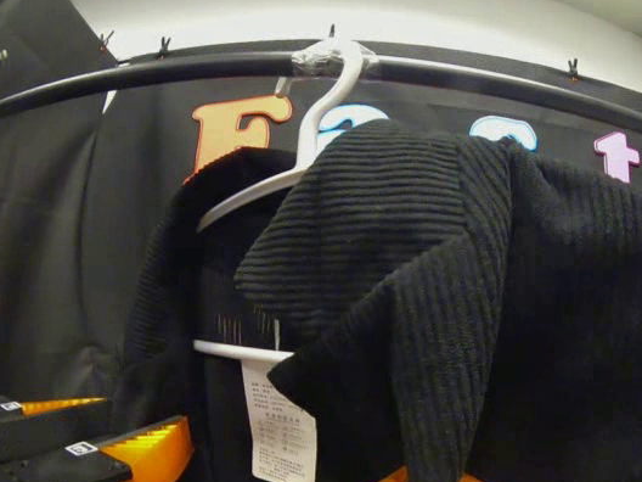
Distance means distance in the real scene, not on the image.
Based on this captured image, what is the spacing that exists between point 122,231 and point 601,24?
3573mm

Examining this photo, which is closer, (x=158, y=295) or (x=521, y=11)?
(x=158, y=295)

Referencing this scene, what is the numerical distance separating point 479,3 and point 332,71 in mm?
2848

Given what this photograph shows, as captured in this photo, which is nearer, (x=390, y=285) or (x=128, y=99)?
(x=390, y=285)

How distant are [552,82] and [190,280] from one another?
1.403 metres

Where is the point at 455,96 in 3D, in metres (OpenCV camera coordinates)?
(0.371, -0.501, 1.043)

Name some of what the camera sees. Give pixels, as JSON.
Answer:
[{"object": "hanger", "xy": [304, 157]}]

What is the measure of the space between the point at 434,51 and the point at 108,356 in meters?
1.457

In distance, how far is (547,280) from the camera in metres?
0.101

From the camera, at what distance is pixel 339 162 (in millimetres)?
129

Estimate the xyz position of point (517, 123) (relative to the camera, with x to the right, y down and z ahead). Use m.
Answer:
(0.550, -0.413, 0.995)

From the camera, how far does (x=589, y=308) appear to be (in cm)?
9.7

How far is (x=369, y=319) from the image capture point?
10.8 cm

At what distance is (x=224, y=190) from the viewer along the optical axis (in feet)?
0.748

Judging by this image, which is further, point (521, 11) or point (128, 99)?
point (521, 11)

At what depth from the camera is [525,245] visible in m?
0.105

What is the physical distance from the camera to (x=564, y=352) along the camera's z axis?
0.100 m

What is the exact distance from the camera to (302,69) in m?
0.209
